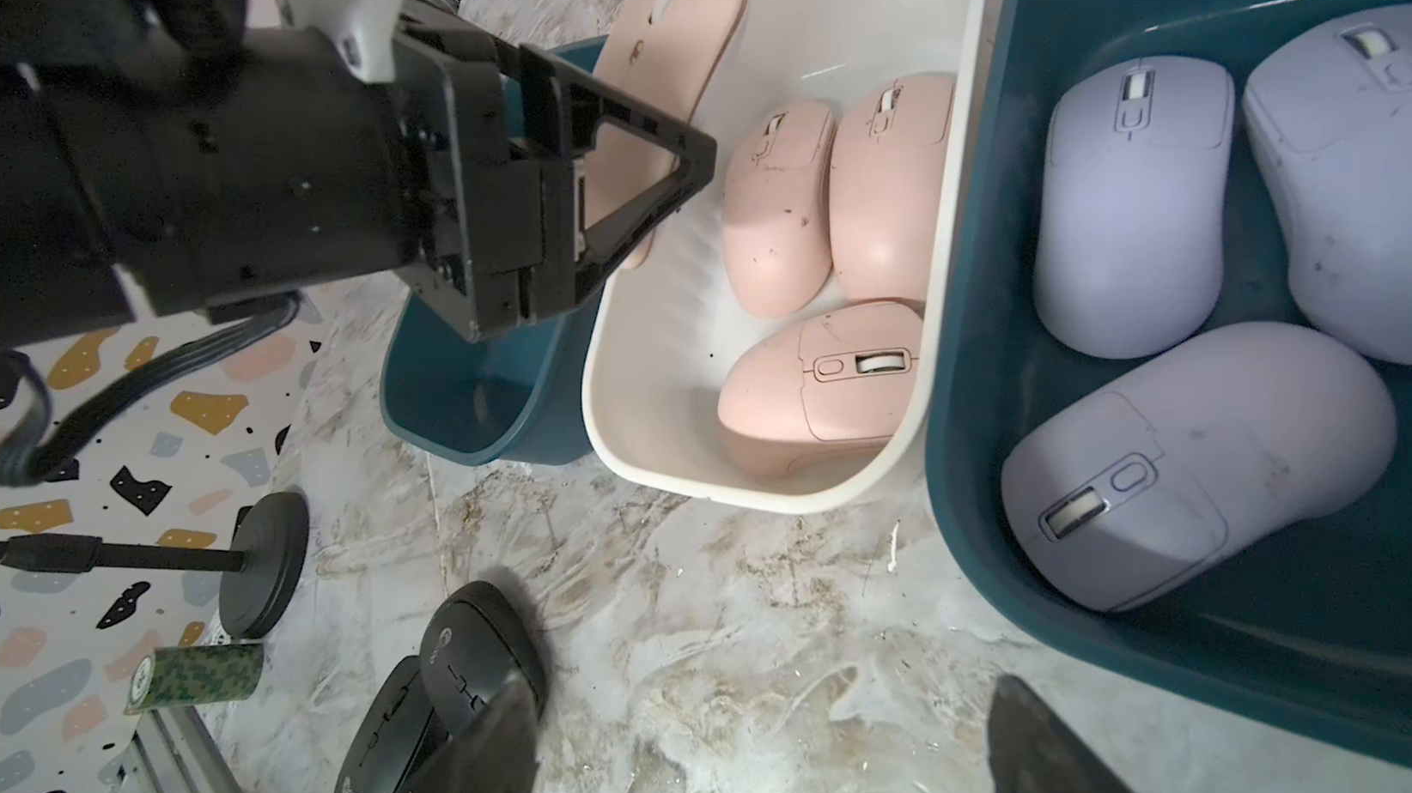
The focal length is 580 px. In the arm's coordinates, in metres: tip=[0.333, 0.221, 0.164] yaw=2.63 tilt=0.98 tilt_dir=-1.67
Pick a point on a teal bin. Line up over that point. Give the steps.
Teal bin: pixel (1396, 630)
Spot straight below the gripper: (972, 676)
Gap right in the image ≈ 0.117 m
Gap up in the image ≈ 0.014 m
Image right, in the arm's axes = (cos(yaw), sin(yaw)) = (cos(2.63), sin(2.63)) = (-0.872, 0.490)
Image up, in the arm's axes = (-sin(yaw), cos(yaw)) = (-0.490, -0.872)
Move = gap right × image right + gap up × image up = 0.117 × (-0.872, 0.490) + 0.014 × (-0.490, -0.872) = (-0.109, 0.045) m
Target = tip + move = (0.333, 0.221) + (-0.109, 0.045) = (0.224, 0.266) m
Distance to move = √((-0.109)² + 0.045²) = 0.118 m
Lined up to begin with (within 0.02 m)? 0.118 ≥ 0.02, so no
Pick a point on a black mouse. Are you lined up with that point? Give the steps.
Black mouse: pixel (475, 644)
Spot straight below the gripper: (972, 676)
Gap right in the image ≈ -0.253 m
Gap up in the image ≈ 0.008 m
Image right, in the arm's axes = (cos(yaw), sin(yaw)) = (cos(2.63), sin(2.63)) = (-0.872, 0.490)
Image up, in the arm's axes = (-sin(yaw), cos(yaw)) = (-0.490, -0.872)
Move = gap right × image right + gap up × image up = -0.253 × (-0.872, 0.490) + 0.008 × (-0.490, -0.872) = (0.217, -0.131) m
Target = tip + move = (0.333, 0.221) + (0.217, -0.131) = (0.550, 0.090) m
Distance to move = √(0.217² + (-0.131)²) = 0.253 m
Lined up (within 0.02 m)? 0.253 ≥ 0.02, so no
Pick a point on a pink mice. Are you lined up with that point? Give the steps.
Pink mice: pixel (818, 390)
Spot straight below the gripper: (972, 676)
Gap right in the image ≈ -0.039 m
Gap up in the image ≈ 0.098 m
Image right, in the arm's axes = (cos(yaw), sin(yaw)) = (cos(2.63), sin(2.63)) = (-0.872, 0.490)
Image up, in the arm's axes = (-sin(yaw), cos(yaw)) = (-0.490, -0.872)
Move = gap right × image right + gap up × image up = -0.039 × (-0.872, 0.490) + 0.098 × (-0.490, -0.872) = (-0.014, -0.105) m
Target = tip + move = (0.333, 0.221) + (-0.014, -0.105) = (0.319, 0.116) m
Distance to move = √((-0.014)² + (-0.105)²) = 0.106 m
Lined up (within 0.02 m)? 0.106 ≥ 0.02, so no
